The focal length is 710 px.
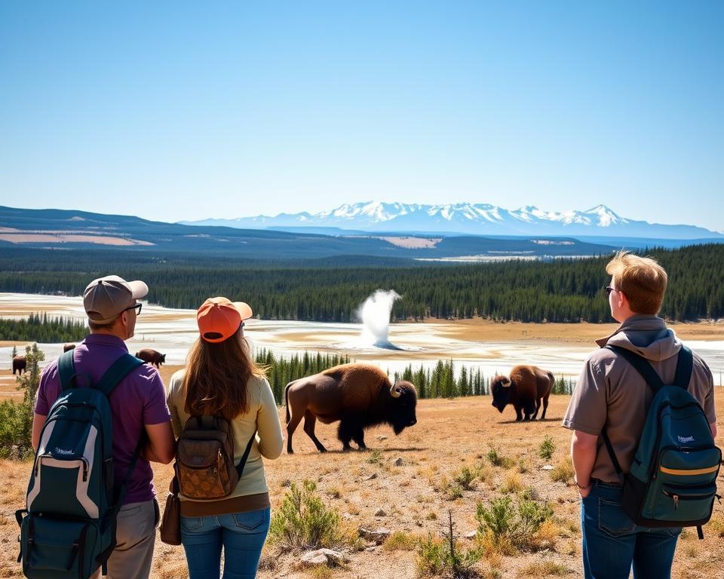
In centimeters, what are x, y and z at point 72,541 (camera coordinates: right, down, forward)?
(-143, 124, 347)

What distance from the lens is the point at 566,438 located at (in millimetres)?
13383

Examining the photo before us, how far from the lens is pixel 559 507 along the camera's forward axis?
818 cm

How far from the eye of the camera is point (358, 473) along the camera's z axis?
35.4 ft

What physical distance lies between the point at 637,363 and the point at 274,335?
7580 centimetres

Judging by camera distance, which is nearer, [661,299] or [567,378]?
[661,299]

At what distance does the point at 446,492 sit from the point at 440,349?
5609 cm

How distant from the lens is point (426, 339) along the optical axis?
7494 cm

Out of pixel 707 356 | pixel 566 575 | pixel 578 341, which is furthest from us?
pixel 578 341

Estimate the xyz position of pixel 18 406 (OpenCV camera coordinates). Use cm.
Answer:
(-920, 314, 1891)

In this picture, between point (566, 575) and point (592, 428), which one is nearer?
point (592, 428)

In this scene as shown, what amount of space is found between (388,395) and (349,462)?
9.64ft

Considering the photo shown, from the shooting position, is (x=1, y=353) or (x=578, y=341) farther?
(x=578, y=341)

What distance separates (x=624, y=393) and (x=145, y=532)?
8.89ft

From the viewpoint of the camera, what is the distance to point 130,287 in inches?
166

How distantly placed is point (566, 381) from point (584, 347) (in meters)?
26.1

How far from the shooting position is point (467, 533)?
7.38m

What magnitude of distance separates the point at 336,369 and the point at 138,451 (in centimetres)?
1122

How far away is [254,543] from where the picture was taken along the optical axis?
396cm

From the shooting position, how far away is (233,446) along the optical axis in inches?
154

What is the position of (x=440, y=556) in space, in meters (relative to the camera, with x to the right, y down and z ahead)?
(0.70, 2.37, 6.25)

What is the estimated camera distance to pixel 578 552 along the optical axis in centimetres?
668

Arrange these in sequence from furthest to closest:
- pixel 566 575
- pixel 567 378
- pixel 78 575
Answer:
pixel 567 378 > pixel 566 575 > pixel 78 575
